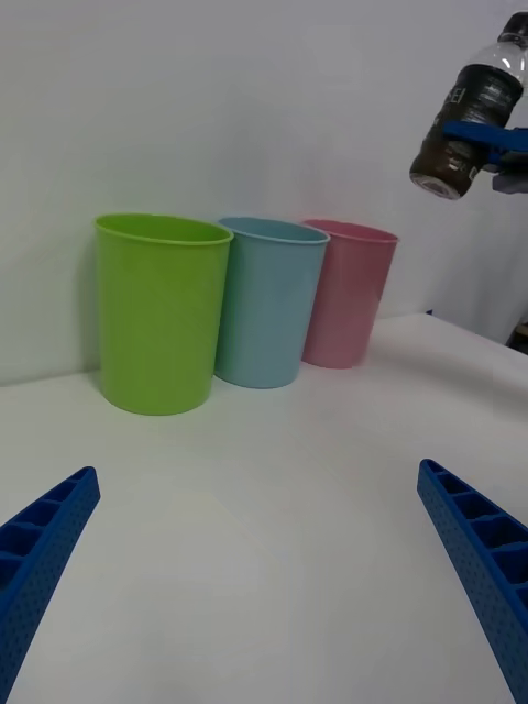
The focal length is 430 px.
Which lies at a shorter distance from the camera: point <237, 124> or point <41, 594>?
Point <41, 594> is closer to the camera.
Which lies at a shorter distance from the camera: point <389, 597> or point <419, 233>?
Point <389, 597> is closer to the camera.
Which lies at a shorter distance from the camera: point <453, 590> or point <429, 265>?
Point <453, 590> is closer to the camera.
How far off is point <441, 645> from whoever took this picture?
Looks like 12.4 inches.
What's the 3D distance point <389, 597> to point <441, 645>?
About 1.8 inches, straight-line.
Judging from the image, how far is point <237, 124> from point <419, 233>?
It's about 19.8 inches.
